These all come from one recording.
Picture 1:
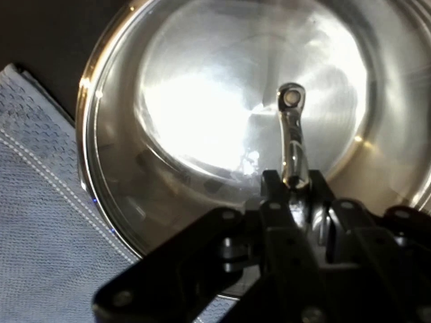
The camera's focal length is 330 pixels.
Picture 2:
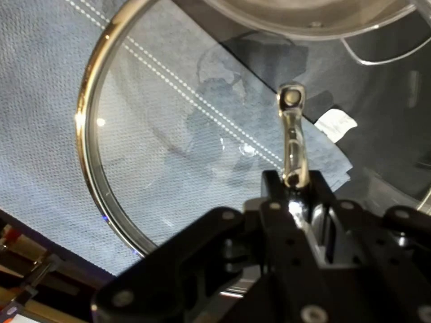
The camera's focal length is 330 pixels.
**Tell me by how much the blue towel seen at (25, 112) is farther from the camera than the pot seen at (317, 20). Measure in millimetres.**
75

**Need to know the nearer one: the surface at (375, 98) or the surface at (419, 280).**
surface at (419, 280)

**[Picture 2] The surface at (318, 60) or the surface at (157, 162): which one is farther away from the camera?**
surface at (157, 162)

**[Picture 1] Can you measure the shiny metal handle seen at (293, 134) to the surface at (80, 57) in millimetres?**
240

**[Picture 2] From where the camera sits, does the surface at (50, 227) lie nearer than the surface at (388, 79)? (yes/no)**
no

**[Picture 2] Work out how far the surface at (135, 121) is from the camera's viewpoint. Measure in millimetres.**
384

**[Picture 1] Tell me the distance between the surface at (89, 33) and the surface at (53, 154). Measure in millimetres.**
132

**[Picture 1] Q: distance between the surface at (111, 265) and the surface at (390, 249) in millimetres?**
386

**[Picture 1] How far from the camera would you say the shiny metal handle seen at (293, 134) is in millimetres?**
165

